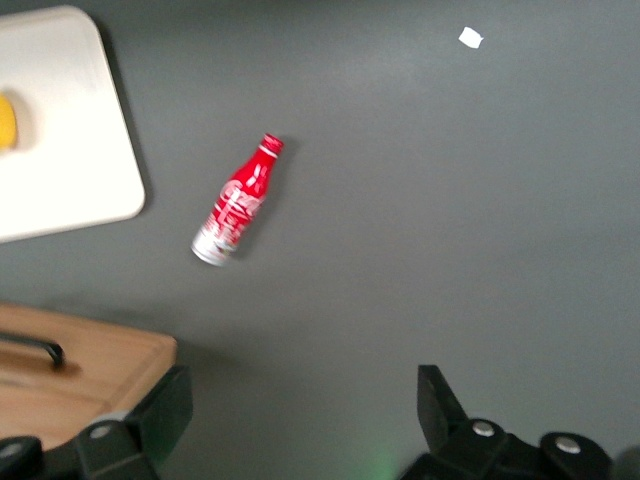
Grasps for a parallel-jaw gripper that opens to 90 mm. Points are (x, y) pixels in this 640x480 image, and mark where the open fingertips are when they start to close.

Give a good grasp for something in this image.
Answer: [[219, 184], [265, 212]]

